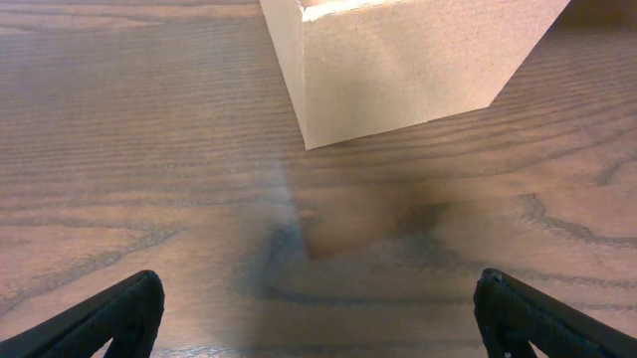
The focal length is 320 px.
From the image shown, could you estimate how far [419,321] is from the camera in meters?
0.166

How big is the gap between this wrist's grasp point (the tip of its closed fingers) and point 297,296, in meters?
0.082

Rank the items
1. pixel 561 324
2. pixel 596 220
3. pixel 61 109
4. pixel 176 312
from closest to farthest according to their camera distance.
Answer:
1. pixel 561 324
2. pixel 176 312
3. pixel 596 220
4. pixel 61 109

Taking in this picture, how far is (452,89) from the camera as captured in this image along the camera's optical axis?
0.629ft

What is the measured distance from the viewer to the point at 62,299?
170mm

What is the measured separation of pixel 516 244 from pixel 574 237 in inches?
1.41

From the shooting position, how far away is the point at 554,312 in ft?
0.221

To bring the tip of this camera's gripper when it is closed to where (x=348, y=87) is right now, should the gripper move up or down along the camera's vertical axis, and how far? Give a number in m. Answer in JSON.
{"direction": "up", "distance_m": 0.081}

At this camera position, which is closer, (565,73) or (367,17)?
(367,17)

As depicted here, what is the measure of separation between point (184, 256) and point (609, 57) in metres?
0.338

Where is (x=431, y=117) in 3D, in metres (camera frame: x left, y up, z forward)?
(-0.079, 0.041, 0.218)

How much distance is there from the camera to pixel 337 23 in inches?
4.95

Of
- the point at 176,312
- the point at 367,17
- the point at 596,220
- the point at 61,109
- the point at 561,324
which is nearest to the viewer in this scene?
the point at 561,324

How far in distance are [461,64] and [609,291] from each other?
0.147m

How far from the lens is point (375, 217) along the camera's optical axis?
191mm

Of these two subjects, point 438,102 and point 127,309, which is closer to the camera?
point 127,309

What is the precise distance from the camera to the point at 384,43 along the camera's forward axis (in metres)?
0.142

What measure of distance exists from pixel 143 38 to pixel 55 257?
6.89 inches

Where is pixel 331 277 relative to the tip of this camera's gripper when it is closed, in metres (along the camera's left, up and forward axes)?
(-0.009, -0.020, 0.081)

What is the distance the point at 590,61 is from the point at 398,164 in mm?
183

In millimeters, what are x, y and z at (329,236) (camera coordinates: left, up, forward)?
(-8, -34, 186)

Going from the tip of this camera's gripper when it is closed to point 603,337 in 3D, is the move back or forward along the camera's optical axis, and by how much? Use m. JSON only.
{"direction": "back", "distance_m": 0.035}

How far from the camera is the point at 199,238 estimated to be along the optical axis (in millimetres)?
185

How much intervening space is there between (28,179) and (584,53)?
16.00 inches

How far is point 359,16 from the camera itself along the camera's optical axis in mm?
125

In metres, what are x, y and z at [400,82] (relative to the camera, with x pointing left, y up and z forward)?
(-0.045, 0.051, 0.172)

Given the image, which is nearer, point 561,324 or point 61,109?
point 561,324
